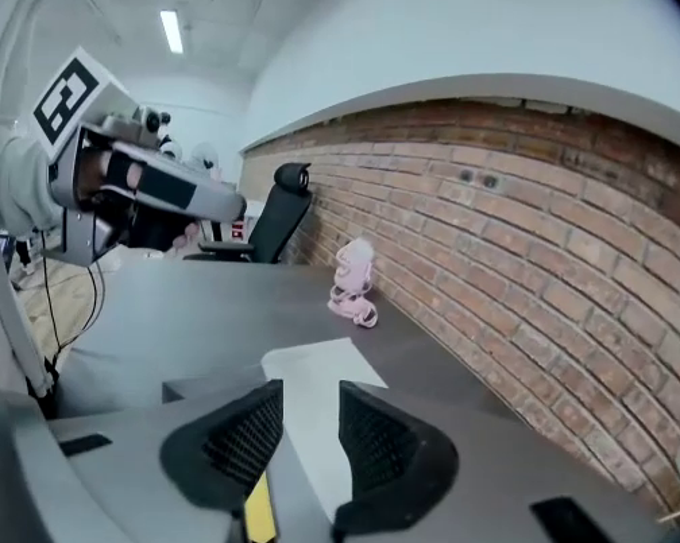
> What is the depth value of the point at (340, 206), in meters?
~0.955 m.
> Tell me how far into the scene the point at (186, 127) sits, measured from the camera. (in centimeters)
~260.9 cm.
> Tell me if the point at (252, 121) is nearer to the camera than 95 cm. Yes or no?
No.
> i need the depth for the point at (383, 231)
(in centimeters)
~74.3 cm.
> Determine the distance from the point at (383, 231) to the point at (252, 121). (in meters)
~2.860 m.
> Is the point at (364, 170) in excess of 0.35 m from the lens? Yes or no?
Yes.
